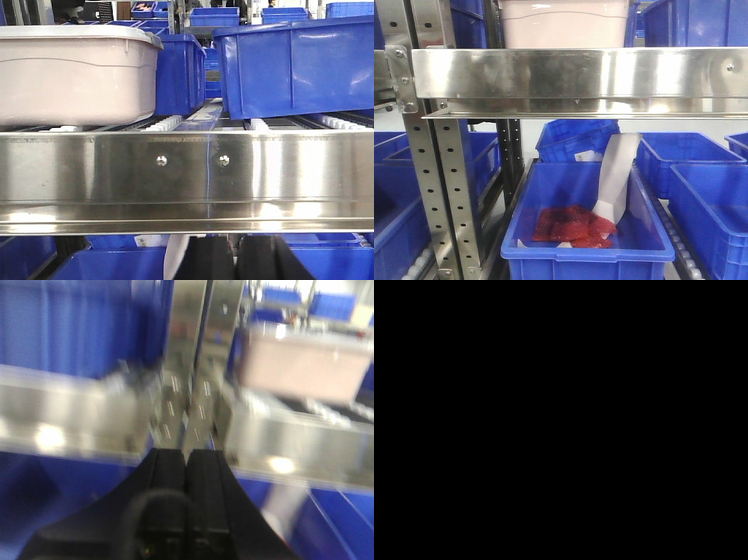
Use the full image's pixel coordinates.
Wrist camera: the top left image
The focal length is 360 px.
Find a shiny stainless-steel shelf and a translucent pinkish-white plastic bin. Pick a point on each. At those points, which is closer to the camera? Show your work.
Shiny stainless-steel shelf: at (289, 179), depth ≈ 33.6 cm
Translucent pinkish-white plastic bin: at (75, 73), depth ≈ 55.8 cm
Compare the depths: 33.6 < 55.8
Closer: shiny stainless-steel shelf
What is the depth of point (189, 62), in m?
0.790
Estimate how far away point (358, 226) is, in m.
0.352
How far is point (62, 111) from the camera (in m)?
0.579
